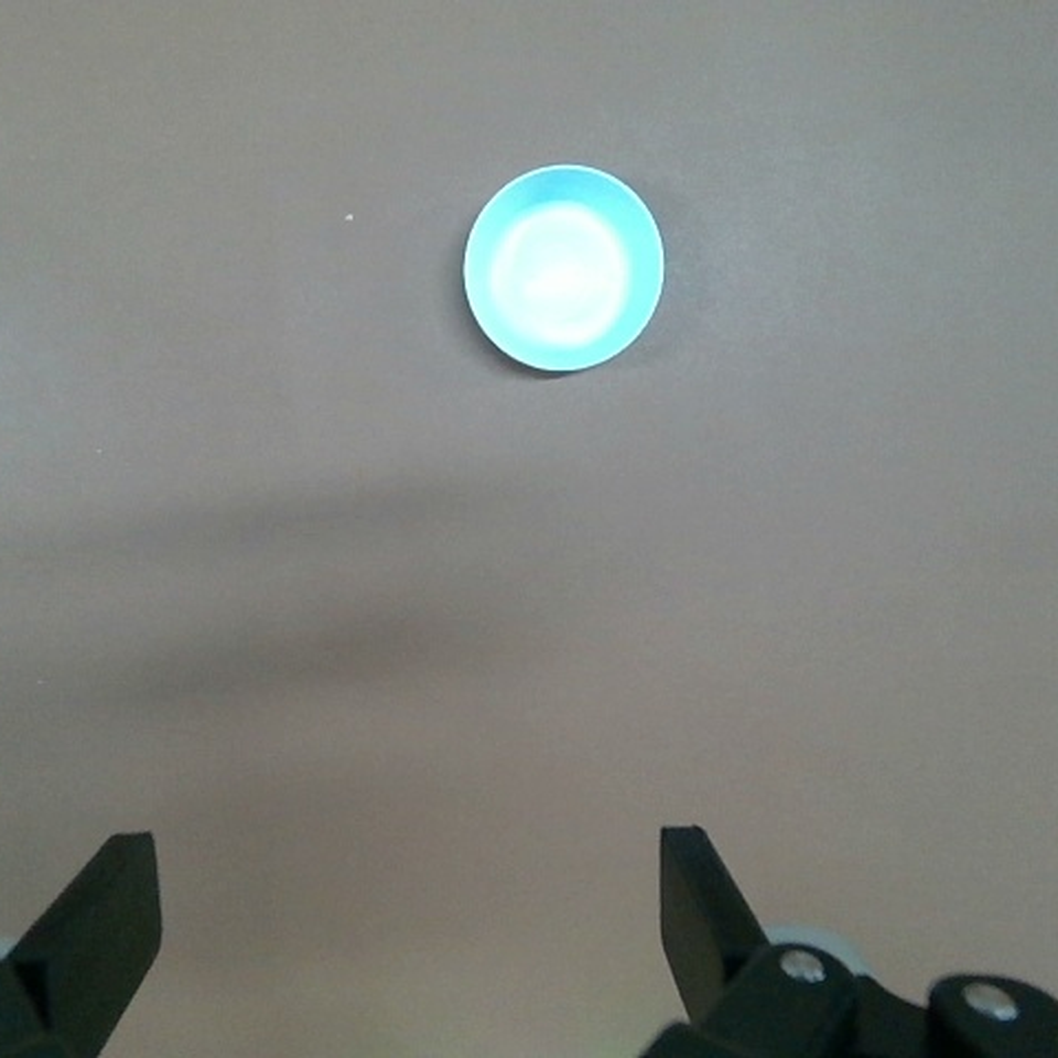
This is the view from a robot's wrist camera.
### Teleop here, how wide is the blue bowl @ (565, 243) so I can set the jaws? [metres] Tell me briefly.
My estimate is 0.124 m.

